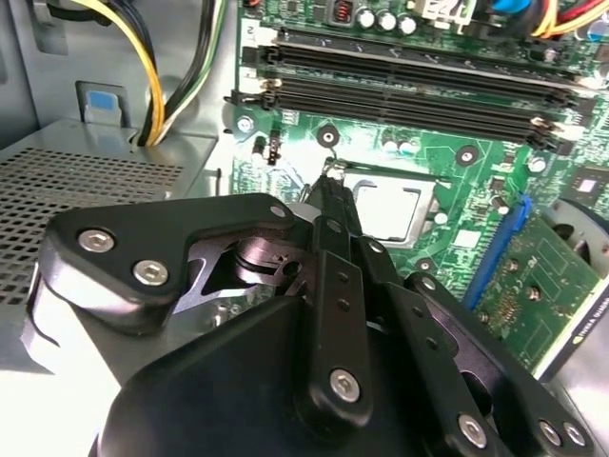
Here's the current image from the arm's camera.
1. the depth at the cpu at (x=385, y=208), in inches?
8.4in.
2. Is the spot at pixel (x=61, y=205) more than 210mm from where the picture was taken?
No.
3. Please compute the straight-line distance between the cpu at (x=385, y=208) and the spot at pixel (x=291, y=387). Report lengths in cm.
15.9cm.
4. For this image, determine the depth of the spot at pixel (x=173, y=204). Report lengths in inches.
3.7in.
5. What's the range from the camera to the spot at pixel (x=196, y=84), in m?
0.175m.
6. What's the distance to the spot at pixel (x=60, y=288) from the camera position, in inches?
2.6in.
